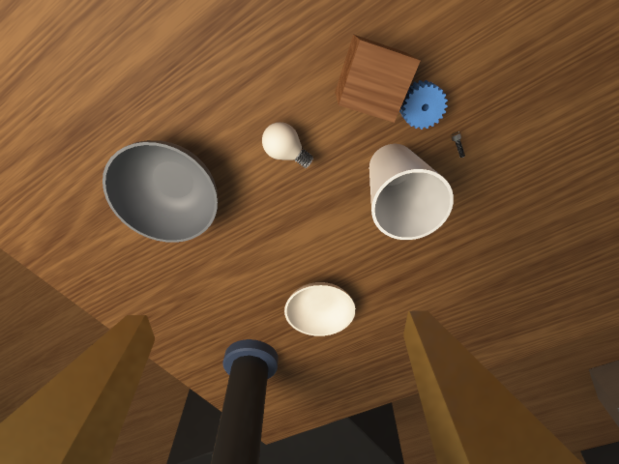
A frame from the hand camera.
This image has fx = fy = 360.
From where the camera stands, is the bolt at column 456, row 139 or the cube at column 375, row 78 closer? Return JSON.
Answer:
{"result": "cube"}
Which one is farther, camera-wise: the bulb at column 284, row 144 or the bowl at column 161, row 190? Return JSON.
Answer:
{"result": "bowl"}
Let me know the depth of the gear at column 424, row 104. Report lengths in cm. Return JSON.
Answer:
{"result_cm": 37.5}
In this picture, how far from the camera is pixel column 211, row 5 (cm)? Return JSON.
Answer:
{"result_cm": 33.3}
